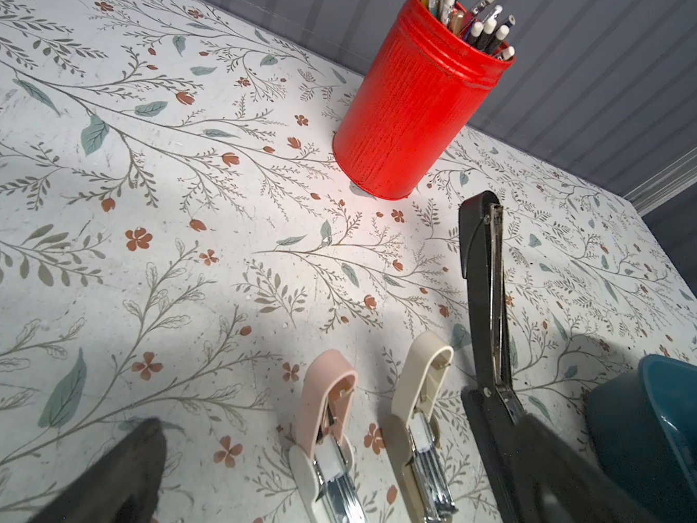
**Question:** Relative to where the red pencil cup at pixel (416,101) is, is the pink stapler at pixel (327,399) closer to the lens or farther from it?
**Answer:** Closer.

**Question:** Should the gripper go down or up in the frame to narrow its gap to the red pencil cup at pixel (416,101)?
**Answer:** Up.

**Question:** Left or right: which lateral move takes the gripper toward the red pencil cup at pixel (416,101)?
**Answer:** Right.

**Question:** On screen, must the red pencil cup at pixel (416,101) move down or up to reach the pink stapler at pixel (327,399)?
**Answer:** Down.

